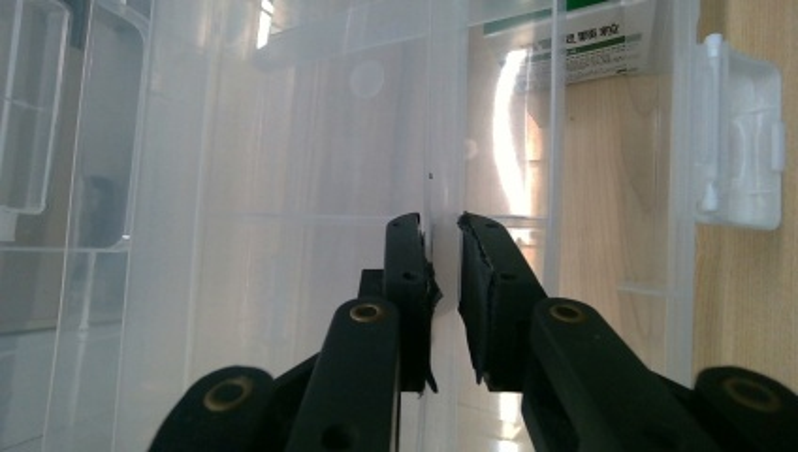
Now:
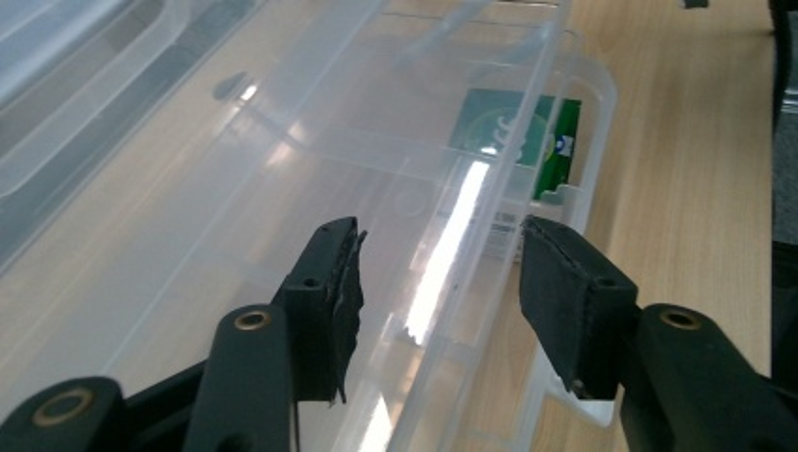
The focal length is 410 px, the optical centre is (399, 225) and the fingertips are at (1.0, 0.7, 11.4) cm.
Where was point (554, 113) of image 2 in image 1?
out of view
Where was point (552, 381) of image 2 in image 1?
[697, 211]
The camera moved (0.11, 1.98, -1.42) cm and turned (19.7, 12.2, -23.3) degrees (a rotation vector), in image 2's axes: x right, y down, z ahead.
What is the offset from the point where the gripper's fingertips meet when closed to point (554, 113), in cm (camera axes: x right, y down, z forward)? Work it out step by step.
Match in image 1: out of view, so can't triangulate
Depth ≈ 25.1 cm
Right of the camera = (x - centre x) · depth / focal length = (554 - 399) · 25.1 / 410 = 9.5 cm
Down from the camera = (y - centre y) · depth / focal length = (113 - 225) · 25.1 / 410 = -6.9 cm
From the fingertips = (right, down, depth) - fingertips = (9.5, -6.9, 25.1) - (1.0, 0.7, 11.4) = (8.5, -7.6, 13.7) cm
Between the fingers? no
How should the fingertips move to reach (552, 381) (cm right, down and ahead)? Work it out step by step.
Match in image 1: (697, 211)
Lens distortion: small
With the camera's turn undone = (697, 211) rotated by (-19.7, -12.2, 23.3) degrees = (556, 448)
Shift in y = 448 - 381 = 67 px
Pixels from centre = 448 - 225 = 223 px
Depth = (focal length · move down - pixels from centre · move ahead) / shift = (410 · 1.98 - 223 · (-1.42)) / 67 = (811.8 - (-316.66)) / 67 = 1128.46 / 67 = 16.8 cm
Right of the camera = (x - centre x) · depth / focal length = (552 - 399) · 16.8 / 410 = 6.3 cm
Down from the camera = (y - centre y) · depth / focal length = (381 - 225) · 16.8 / 410 = 6.4 cm
From the fingertips = (right, down, depth) - fingertips = (6.3, 6.4, 16.8) - (1.0, 0.7, 11.4) = (5.3, 5.7, 5.4) cm
Between the fingers? no
